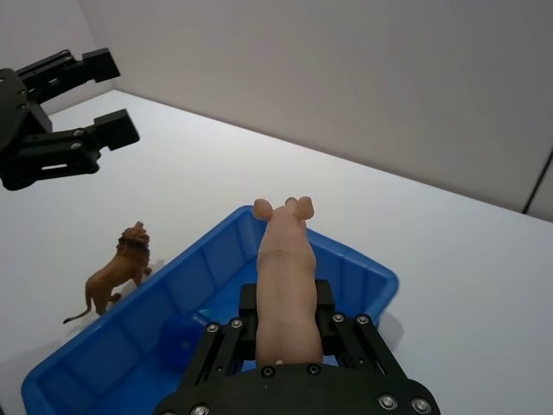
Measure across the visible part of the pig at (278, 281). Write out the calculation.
Actual size ≈ 2.7 cm
Edge pixels: (257, 283), (314, 280)
Size in pixels = √((314 - 257)² + (283 - 280)²) = 57 px
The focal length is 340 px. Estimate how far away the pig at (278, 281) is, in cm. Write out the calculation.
Distance from the camera = focal length · actual size / size in pixels = 340 · 2.7 / 57 = 16.1 cm
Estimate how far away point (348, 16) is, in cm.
42.6
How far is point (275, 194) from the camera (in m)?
0.492
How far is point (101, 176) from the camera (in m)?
0.580
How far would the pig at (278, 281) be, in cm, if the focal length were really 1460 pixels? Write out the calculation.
Distance from the camera = focal length · actual size / size in pixels = 1460 · 2.7 / 57 = 69.2 cm
